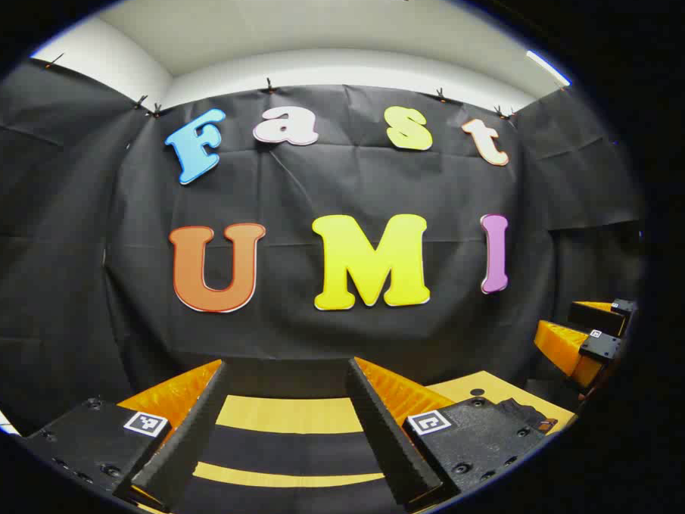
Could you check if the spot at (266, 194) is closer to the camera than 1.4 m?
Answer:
Yep
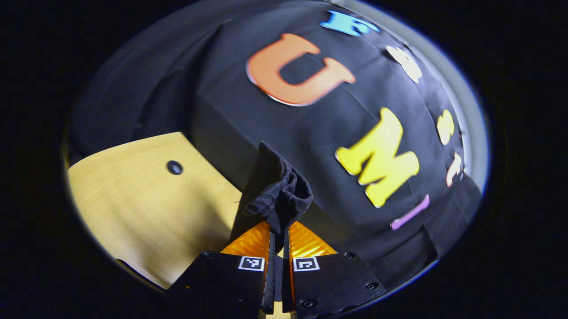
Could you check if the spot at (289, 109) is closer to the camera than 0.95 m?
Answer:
Yep
